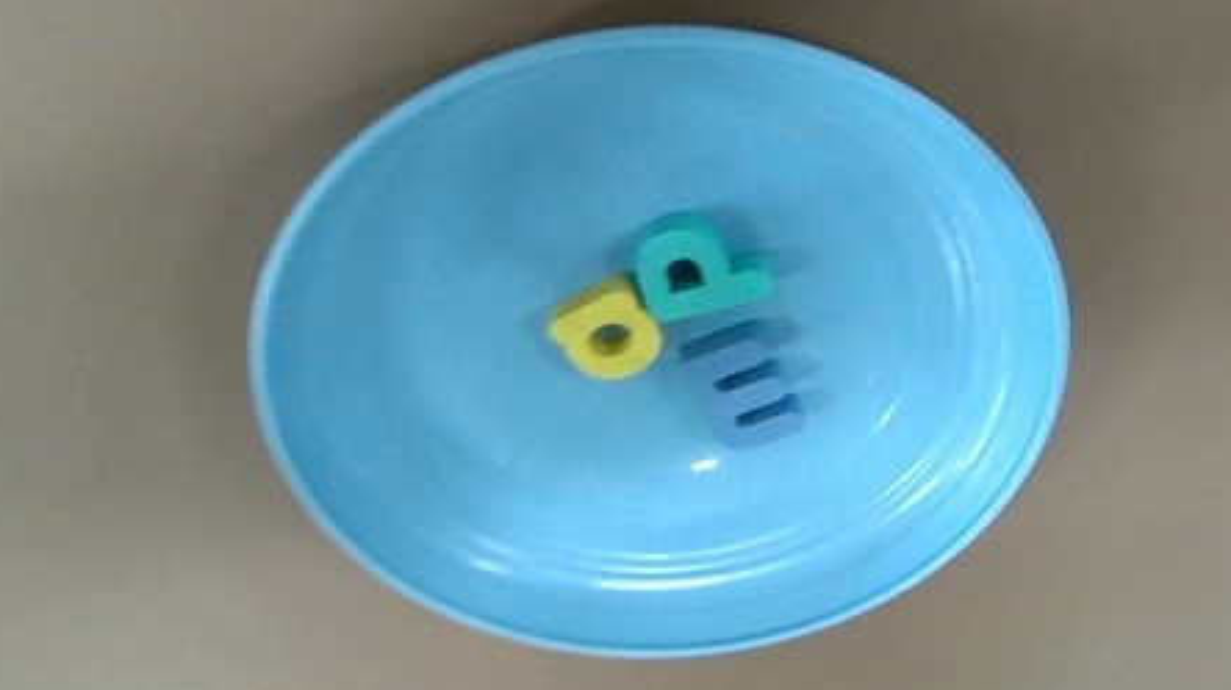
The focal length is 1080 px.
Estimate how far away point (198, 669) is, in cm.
36.5
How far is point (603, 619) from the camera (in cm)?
31.8
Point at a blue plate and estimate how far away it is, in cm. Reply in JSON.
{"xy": [566, 508], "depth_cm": 30.6}
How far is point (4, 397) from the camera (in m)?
0.29
